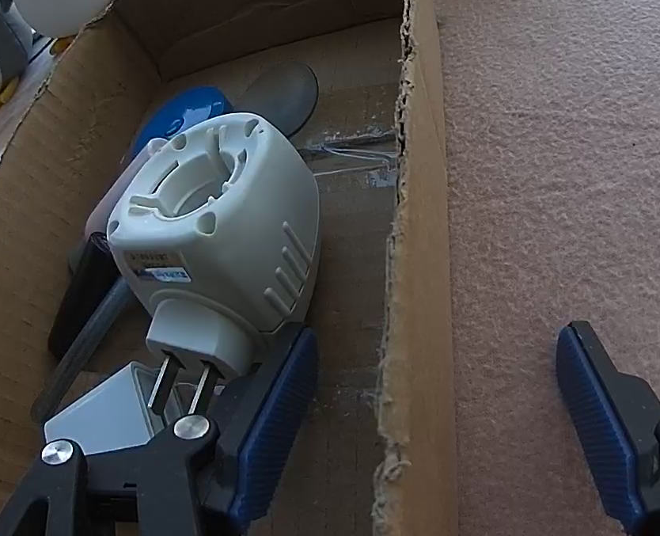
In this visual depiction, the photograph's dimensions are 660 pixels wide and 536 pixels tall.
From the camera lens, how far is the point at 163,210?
0.132 meters

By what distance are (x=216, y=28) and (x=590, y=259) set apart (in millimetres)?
202

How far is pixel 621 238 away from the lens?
0.399ft

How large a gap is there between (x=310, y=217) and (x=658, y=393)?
0.335 feet

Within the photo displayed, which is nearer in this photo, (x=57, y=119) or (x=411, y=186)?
(x=411, y=186)

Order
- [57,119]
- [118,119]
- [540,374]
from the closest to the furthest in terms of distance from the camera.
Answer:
[540,374]
[57,119]
[118,119]

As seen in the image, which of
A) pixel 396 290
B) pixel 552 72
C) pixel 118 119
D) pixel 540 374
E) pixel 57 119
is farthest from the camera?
pixel 118 119

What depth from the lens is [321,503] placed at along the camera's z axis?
12.3cm

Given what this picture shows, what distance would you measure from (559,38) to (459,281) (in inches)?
4.34

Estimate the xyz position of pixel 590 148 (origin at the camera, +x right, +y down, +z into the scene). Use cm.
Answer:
(8.2, -3.7, 13.7)

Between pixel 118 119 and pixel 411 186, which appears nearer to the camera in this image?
pixel 411 186

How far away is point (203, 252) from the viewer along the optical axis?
0.111 meters

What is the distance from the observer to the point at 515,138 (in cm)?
15.1

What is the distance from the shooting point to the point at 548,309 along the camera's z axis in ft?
0.402

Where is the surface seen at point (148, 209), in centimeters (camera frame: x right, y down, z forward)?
(-5.0, -1.4, 12.9)

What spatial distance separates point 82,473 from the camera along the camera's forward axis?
2.92 inches

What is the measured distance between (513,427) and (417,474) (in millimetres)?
54

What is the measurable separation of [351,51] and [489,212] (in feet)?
0.340

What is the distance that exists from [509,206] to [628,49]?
0.279ft

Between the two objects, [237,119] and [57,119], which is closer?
[237,119]

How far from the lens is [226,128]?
0.445ft

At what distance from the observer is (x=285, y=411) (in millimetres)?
102

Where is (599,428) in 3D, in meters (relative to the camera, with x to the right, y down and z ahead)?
(0.049, 0.032, 0.081)
